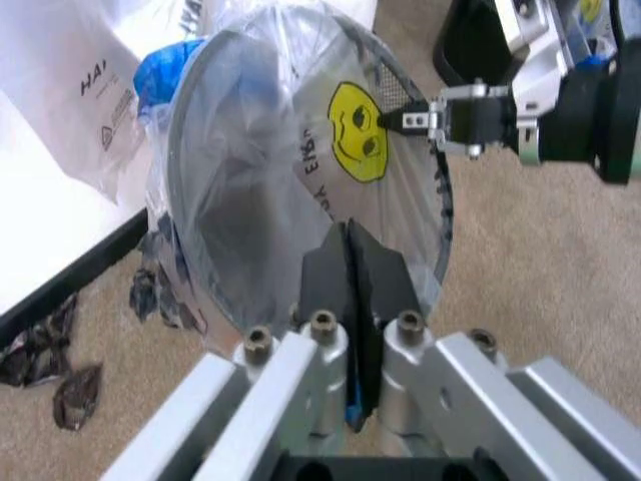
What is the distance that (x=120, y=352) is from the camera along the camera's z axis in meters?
0.53

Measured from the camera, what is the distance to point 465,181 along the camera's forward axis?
0.71 metres

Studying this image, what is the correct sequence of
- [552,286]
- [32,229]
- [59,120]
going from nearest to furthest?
[59,120] < [32,229] < [552,286]

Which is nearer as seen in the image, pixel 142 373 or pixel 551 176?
pixel 142 373

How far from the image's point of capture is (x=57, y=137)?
30.9 cm

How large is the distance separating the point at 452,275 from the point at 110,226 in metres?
0.61

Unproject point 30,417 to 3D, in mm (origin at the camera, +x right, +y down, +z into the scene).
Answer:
(-434, 199, 484)

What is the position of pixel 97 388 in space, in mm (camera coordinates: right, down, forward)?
(-349, 174, 507)

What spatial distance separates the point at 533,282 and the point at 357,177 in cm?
52.6

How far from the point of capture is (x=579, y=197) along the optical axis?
71.4 centimetres

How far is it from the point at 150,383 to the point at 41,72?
14.51 inches

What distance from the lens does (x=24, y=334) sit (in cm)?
51.5

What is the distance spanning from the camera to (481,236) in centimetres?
66.4

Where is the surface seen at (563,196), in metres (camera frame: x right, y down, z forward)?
(0.540, -0.072, 0.713)

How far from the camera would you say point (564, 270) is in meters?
0.65

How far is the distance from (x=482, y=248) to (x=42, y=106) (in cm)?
69.2

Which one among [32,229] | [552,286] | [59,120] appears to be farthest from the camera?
[552,286]

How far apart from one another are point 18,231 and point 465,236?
73.8 centimetres

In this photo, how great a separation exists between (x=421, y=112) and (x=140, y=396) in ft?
1.67

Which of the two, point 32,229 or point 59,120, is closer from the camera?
point 59,120

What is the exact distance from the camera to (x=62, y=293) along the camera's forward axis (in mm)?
532

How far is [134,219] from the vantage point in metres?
0.56

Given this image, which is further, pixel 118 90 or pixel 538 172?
pixel 538 172
